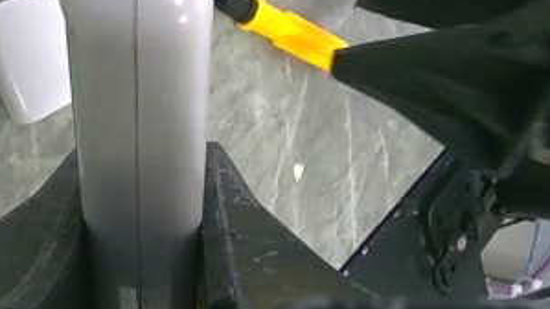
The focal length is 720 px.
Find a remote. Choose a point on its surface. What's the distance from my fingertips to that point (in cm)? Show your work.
Where the fingertips would meet: at (158, 154), depth ≈ 14.9 cm
Remote: at (138, 46), depth ≈ 8.0 cm
Forward = object depth - fingertip depth = 8.0 - 14.9 = -6.9 cm
Right of the fingertips ≈ 0.1 cm
Down from the fingertips ≈ -2.0 cm
Total distance = √(forward² + right² + down²) = √((-6.9)² + 0.1² + (-2.0)²) = 7.2 cm
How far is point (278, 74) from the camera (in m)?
0.385
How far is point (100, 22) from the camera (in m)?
0.079
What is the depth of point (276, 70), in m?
0.384
